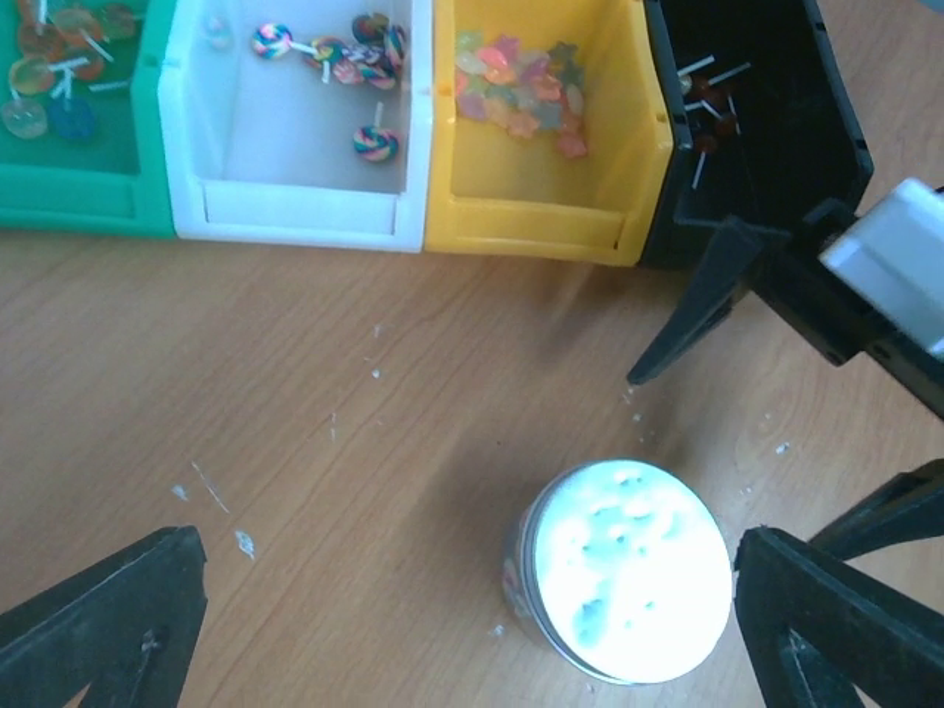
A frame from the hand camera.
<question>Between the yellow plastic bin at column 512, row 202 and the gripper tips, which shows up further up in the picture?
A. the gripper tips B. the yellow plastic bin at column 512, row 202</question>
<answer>B</answer>
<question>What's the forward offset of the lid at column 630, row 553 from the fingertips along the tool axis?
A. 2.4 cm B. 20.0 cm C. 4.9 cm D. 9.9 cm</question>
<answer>D</answer>
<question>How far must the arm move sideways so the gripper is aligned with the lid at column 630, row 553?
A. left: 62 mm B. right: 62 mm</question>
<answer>B</answer>
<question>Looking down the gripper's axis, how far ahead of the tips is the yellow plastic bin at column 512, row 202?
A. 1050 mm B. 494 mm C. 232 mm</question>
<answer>C</answer>
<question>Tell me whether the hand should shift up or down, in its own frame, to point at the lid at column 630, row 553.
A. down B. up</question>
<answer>A</answer>
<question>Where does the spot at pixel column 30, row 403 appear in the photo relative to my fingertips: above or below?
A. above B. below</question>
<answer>A</answer>
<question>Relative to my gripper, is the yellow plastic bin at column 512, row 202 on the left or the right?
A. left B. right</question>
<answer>B</answer>
